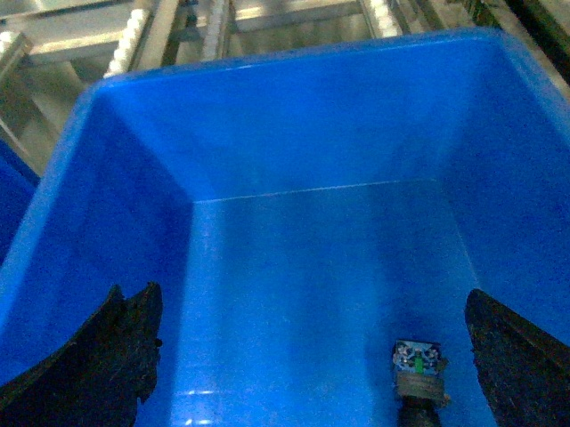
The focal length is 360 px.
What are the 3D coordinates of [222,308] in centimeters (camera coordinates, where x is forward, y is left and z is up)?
(33.3, 5.8, -8.5)

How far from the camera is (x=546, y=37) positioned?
52.4 cm

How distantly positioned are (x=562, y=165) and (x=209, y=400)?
29.9 centimetres

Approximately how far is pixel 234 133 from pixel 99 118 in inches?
4.43

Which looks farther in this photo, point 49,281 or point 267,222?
point 267,222

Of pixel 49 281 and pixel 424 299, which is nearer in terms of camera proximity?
pixel 49 281

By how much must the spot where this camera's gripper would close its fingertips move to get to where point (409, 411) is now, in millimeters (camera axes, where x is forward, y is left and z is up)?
(144, -79, -112)

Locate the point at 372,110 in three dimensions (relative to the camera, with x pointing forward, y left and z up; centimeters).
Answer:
(30.9, -7.7, 9.4)

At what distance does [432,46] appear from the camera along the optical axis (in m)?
0.269

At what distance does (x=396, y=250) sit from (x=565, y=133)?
166mm

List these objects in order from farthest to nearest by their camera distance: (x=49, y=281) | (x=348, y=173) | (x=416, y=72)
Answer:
(x=348, y=173) > (x=416, y=72) > (x=49, y=281)

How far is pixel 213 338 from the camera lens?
12.51 inches

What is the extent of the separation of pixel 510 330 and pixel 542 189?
0.185 m

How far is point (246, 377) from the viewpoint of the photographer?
29.5 centimetres

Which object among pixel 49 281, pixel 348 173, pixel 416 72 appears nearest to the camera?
pixel 49 281

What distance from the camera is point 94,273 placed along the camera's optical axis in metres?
0.258

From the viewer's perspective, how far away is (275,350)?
0.304 m

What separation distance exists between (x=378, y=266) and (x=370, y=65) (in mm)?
176

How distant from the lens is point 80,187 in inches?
10.03

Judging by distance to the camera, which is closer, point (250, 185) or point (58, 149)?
point (58, 149)

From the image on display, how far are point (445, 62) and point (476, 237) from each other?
0.492 feet

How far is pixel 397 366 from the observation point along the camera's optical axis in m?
0.263

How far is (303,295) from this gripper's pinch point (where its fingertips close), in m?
0.234

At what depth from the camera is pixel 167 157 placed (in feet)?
1.139

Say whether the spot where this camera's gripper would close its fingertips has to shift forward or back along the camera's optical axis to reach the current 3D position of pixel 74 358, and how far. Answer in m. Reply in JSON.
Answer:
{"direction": "back", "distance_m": 0.027}

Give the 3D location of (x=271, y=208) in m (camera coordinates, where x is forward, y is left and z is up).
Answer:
(0.386, 0.014, 0.010)

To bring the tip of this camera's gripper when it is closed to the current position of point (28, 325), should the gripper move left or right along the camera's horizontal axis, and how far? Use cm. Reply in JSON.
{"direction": "left", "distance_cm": 15.0}
